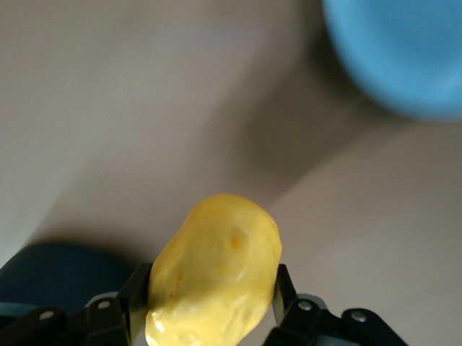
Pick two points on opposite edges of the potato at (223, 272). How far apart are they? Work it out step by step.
Physical size ≈ 6.1 cm
Endpoints: (152, 267), (275, 277)
Size in pixels = √((275 - 152)² + (277 - 267)²) = 123 px
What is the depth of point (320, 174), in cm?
24.6
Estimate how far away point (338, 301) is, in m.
0.321
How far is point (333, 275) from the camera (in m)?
0.303
